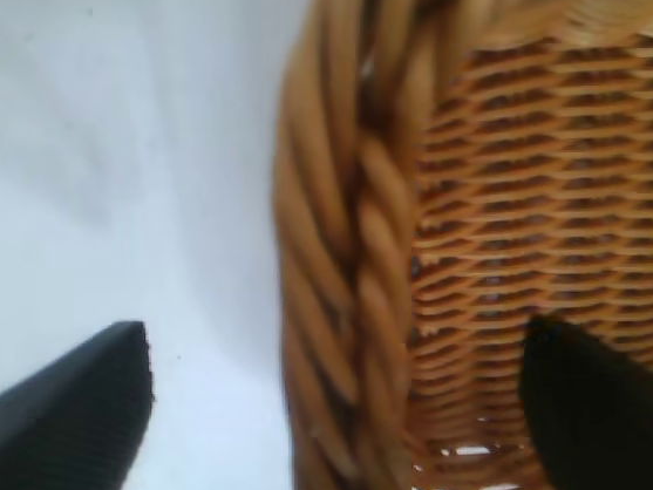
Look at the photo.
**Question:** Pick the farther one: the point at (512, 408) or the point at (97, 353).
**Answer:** point at (512, 408)

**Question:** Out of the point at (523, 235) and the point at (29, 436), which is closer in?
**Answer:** point at (29, 436)

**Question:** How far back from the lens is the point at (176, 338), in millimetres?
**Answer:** 173

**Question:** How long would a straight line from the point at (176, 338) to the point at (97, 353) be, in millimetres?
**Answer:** 70

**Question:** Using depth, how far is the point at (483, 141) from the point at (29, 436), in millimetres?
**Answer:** 121

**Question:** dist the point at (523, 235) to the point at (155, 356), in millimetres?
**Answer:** 109

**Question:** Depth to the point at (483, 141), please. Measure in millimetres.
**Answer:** 156

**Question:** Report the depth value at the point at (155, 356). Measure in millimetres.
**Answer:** 174

